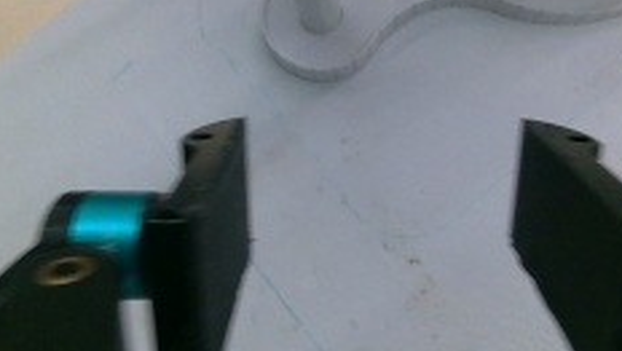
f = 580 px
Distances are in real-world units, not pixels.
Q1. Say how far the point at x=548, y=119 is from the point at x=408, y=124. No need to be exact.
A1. That's roughly 0.07 m.

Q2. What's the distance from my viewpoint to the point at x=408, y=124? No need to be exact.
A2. About 0.28 m from the camera.

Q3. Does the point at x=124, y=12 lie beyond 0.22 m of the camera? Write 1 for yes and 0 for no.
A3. 1

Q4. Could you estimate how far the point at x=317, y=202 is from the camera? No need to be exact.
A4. The point at x=317, y=202 sits about 0.28 m away.

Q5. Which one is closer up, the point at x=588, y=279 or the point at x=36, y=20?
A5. The point at x=588, y=279 is in front.

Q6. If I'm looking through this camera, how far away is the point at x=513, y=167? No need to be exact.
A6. Maybe 0.27 m.

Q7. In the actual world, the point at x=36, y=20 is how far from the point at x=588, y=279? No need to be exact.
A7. Looks like 0.31 m.

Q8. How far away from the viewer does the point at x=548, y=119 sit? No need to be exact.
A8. Maybe 0.28 m.

